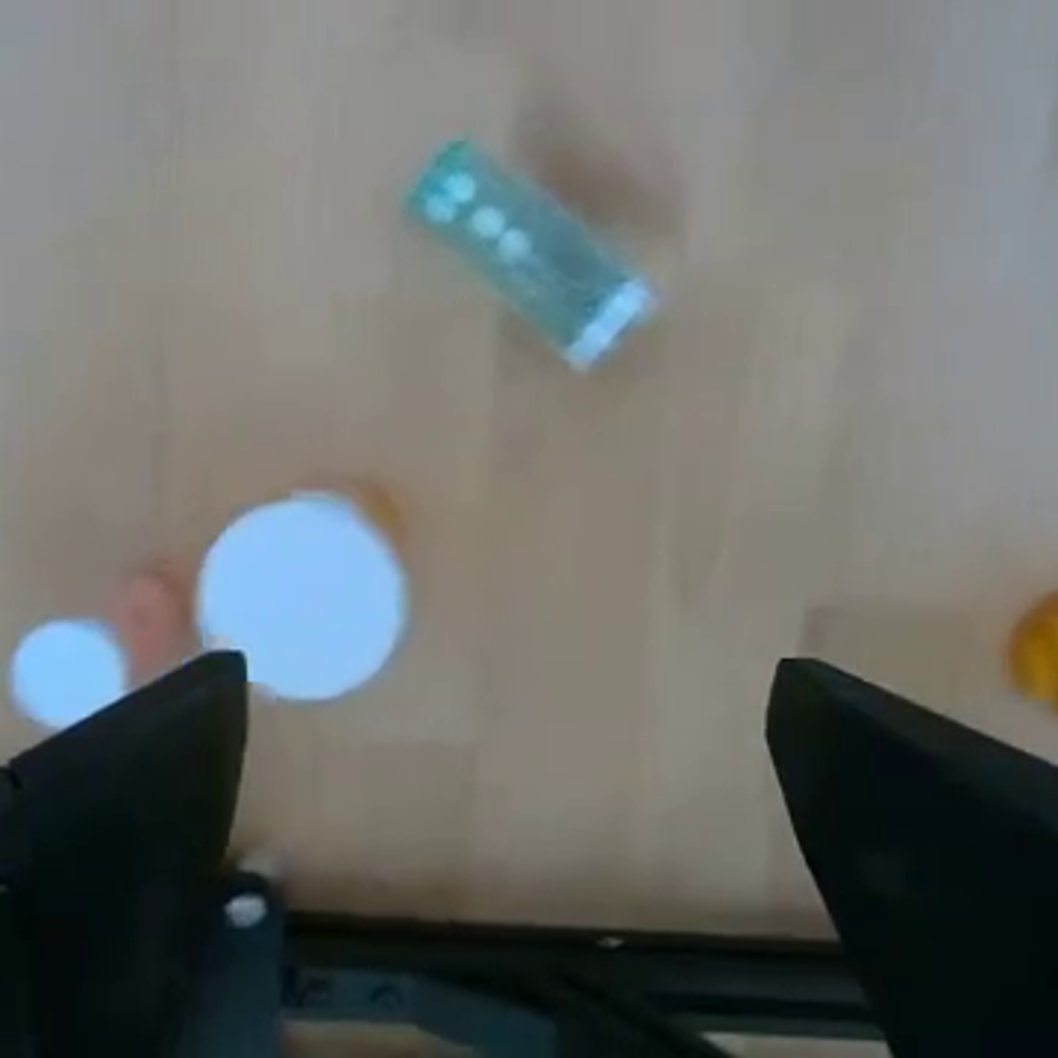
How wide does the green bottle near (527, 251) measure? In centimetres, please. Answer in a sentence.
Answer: Measured across, the green bottle near (527, 251) comes to 2.7cm.
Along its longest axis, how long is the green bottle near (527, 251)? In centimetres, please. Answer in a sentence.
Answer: The object referred to as the green bottle near (527, 251) is roughly 6.8cm long.
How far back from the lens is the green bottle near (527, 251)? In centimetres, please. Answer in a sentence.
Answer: Measured from the camera, the green bottle near (527, 251) is 24.0cm away.
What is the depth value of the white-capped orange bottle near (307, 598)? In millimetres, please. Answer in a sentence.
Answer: Relative to the camera, the white-capped orange bottle near (307, 598) sits at a depth of 208mm.
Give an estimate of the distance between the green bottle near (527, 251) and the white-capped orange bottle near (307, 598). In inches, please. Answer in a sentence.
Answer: The actual distance between the green bottle near (527, 251) and the white-capped orange bottle near (307, 598) is close to 4.1in.
